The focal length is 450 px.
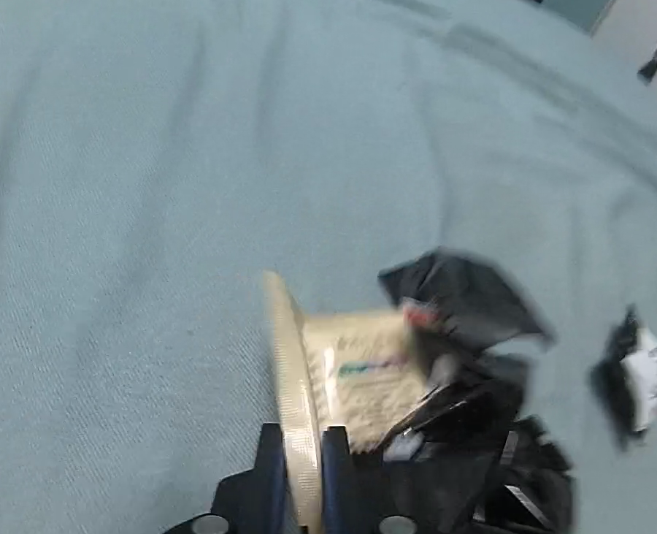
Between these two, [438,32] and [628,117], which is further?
[628,117]

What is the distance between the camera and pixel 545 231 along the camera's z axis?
0.250 metres

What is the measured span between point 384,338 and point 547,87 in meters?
0.367

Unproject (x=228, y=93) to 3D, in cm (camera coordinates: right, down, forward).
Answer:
(-5.4, -9.8, 23.8)

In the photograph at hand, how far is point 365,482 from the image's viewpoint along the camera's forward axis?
0.300ft

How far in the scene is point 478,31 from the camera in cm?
40.7

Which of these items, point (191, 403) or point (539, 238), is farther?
point (539, 238)

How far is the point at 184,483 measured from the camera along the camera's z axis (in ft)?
0.416

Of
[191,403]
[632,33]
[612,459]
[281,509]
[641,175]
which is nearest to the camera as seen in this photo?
[281,509]

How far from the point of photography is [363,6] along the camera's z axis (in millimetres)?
364

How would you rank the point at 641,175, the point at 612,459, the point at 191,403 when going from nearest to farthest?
the point at 191,403, the point at 612,459, the point at 641,175

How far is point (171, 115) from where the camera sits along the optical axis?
0.707 feet

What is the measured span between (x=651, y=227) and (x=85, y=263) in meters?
0.395

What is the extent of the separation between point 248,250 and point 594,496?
19.3 centimetres

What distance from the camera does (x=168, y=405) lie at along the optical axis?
0.457 ft

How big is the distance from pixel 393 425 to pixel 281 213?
10.6 cm

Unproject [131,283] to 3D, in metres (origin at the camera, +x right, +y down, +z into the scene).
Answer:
(-0.074, 0.005, 0.159)

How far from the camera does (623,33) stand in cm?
121.8

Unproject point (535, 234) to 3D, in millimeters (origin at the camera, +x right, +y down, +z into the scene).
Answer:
(120, -22, 245)

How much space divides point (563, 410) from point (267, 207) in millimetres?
165

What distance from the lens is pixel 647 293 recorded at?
0.848ft

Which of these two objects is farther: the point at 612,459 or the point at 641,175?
the point at 641,175
